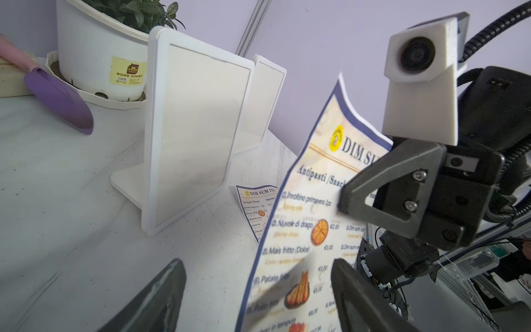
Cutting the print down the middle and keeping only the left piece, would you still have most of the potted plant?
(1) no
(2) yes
2
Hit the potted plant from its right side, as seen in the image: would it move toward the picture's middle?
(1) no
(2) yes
1
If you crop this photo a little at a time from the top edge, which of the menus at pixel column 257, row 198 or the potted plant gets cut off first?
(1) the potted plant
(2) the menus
1
